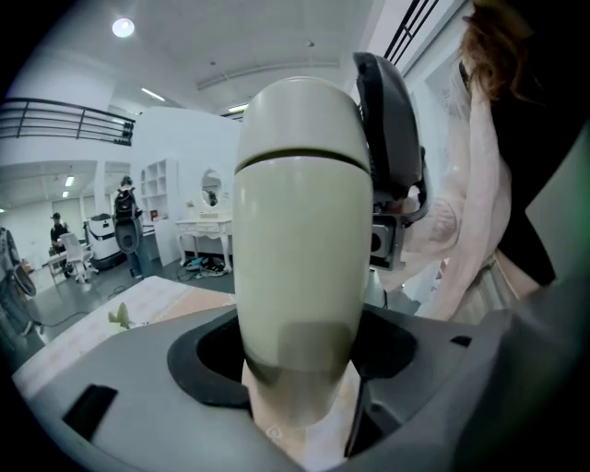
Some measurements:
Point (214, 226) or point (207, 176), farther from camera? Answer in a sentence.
The more distant is point (207, 176).

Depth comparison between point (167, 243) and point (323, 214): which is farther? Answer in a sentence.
I think point (167, 243).

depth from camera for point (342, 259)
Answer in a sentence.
It's 0.09 metres away.

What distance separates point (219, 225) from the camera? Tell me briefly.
Roughly 1.76 metres from the viewpoint.

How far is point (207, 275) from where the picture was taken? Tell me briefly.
About 1.76 metres.

